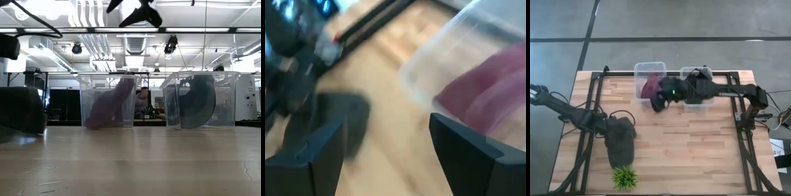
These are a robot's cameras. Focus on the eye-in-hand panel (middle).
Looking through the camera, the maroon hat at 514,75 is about twenty-three centimetres away.
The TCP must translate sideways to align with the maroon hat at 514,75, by sixteen centimetres to the right.
